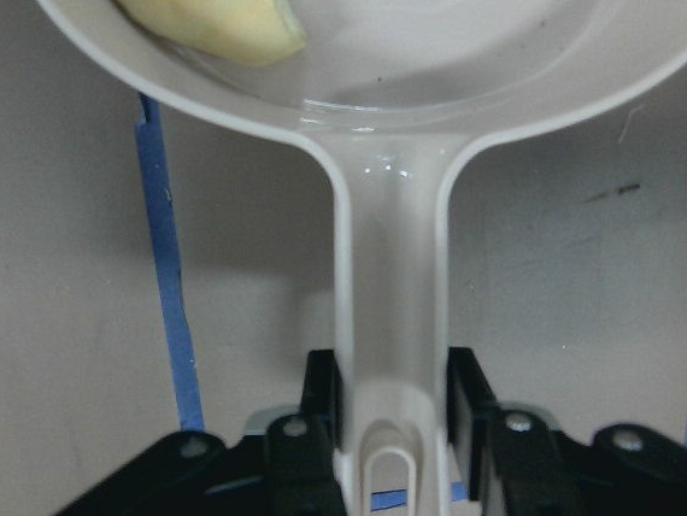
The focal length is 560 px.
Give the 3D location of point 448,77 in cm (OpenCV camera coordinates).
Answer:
(3.5, -6.1, 18.8)

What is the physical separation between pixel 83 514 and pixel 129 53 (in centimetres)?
11.5

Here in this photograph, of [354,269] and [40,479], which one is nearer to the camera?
[354,269]

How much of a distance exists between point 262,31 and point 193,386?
140mm

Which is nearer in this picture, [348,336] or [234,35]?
[348,336]

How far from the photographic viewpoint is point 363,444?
0.146m

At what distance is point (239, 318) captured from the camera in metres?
0.227

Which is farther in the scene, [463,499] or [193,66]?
[463,499]

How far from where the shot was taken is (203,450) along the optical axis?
0.100 meters

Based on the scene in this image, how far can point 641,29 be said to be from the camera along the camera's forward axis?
0.157 meters

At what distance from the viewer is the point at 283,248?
0.225m

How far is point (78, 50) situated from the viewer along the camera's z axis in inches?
8.15

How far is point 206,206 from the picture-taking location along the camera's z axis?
0.221m

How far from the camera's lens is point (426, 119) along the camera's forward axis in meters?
0.179

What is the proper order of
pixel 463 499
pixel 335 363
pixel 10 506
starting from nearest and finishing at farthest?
1. pixel 335 363
2. pixel 463 499
3. pixel 10 506

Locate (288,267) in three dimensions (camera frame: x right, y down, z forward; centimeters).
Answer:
(-2.2, 0.4, 22.7)

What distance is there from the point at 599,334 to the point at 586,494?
160 millimetres

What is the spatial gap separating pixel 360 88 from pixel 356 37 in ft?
0.054

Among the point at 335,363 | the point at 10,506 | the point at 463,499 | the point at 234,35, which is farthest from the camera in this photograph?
the point at 10,506

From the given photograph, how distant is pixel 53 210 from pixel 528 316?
7.79 inches

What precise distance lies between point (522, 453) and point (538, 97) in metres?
0.112

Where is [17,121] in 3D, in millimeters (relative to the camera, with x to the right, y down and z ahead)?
(-121, -51, 208)

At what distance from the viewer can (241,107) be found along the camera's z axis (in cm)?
15.7
